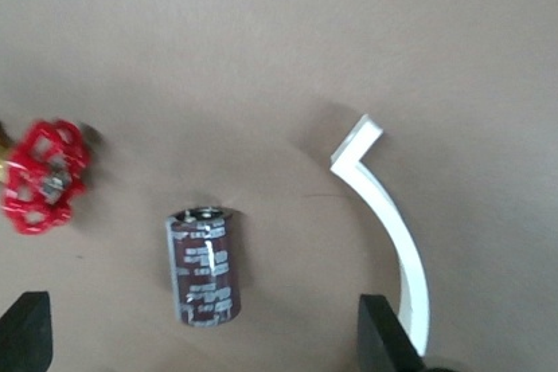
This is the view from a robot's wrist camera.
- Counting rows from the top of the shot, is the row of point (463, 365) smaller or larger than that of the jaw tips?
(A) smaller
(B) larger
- B
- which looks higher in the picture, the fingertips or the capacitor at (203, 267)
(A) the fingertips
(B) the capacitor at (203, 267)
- B
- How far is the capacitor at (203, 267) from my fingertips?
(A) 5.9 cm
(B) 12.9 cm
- A
